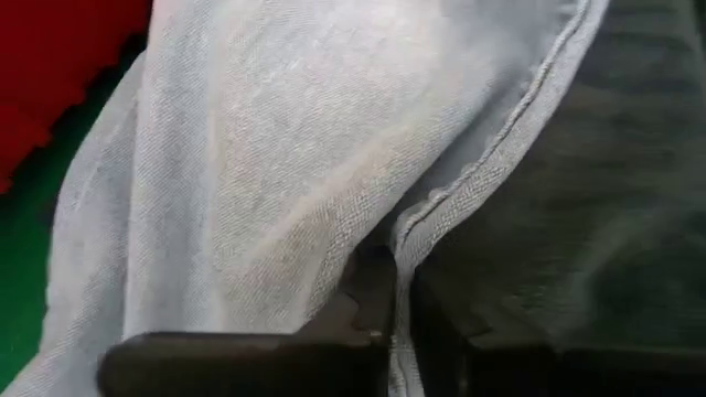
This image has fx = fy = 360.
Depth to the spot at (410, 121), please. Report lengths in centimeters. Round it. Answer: 12
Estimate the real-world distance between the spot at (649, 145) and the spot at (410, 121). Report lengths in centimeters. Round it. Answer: 10
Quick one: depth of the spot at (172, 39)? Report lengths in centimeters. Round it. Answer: 13
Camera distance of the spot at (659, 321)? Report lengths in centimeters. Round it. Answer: 11
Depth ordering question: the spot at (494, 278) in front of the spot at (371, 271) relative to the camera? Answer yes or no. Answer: No
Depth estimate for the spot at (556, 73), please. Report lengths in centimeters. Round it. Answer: 12
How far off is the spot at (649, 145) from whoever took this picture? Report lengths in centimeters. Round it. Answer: 14
